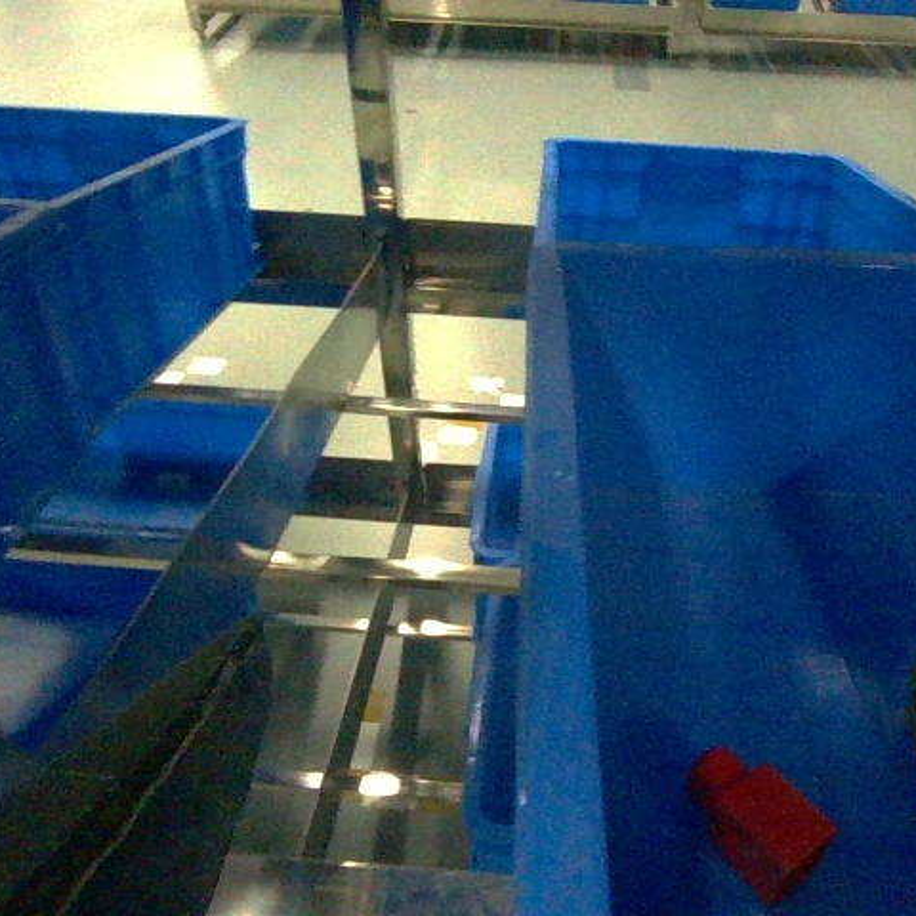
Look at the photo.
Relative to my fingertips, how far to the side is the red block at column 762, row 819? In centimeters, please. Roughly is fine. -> Something like 9 centimeters to the right.
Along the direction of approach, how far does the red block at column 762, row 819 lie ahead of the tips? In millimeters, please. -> The red block at column 762, row 819: 117 millimeters.
